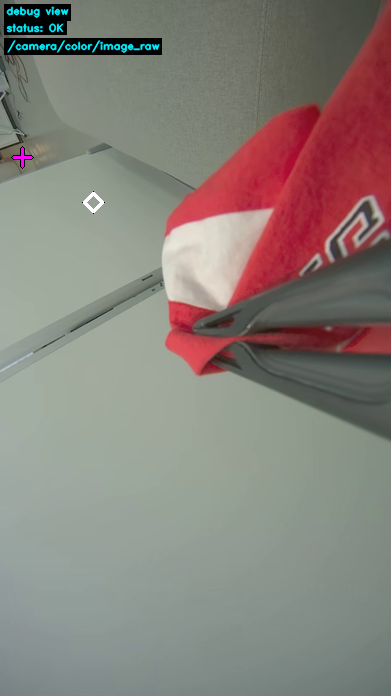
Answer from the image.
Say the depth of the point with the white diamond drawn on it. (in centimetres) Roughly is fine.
Roughly 101 cm.
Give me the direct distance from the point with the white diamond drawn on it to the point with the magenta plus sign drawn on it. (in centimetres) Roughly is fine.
Close to 404 cm.
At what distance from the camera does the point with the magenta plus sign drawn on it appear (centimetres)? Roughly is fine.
Depth: 372 cm.
